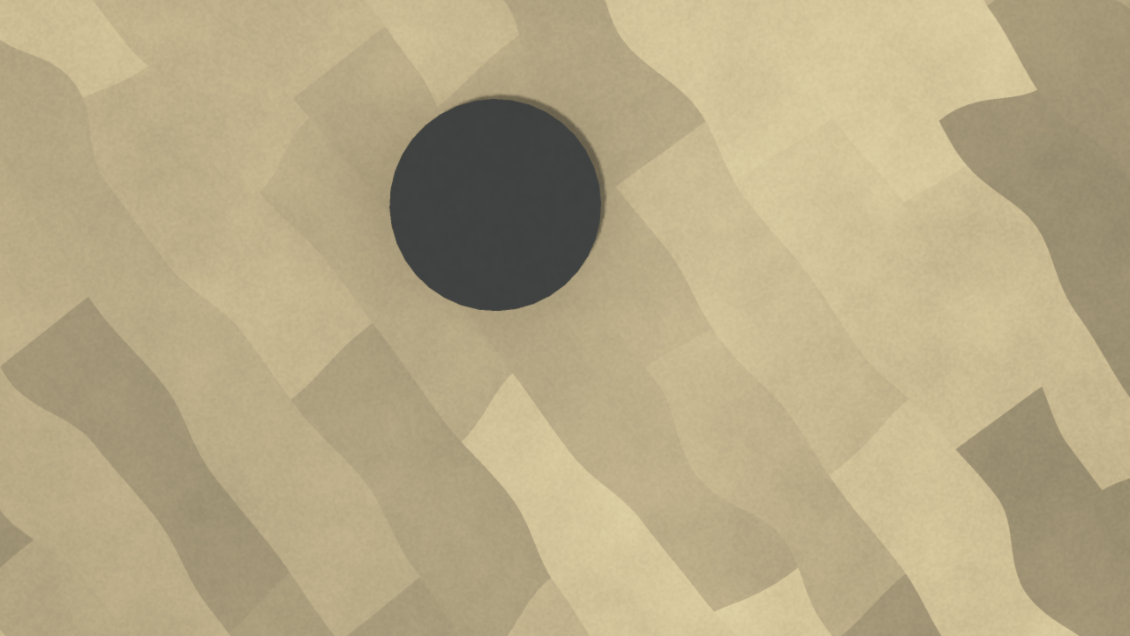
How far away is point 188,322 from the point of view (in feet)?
1.251

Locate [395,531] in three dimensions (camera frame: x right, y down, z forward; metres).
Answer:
(-0.033, 0.041, 0.384)

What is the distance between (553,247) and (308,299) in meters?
0.052

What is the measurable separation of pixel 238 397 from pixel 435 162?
0.206 feet

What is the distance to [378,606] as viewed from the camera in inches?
15.16

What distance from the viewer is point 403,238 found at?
1.188 ft

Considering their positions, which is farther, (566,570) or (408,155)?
(566,570)

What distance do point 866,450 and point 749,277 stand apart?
0.040m

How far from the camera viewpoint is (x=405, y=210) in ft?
1.187

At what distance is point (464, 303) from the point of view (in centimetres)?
36.3

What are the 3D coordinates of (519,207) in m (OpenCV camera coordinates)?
(-0.008, -0.020, 0.362)

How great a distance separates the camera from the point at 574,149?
361 millimetres

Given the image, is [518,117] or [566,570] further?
[566,570]

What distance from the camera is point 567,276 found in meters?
0.362

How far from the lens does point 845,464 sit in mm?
383
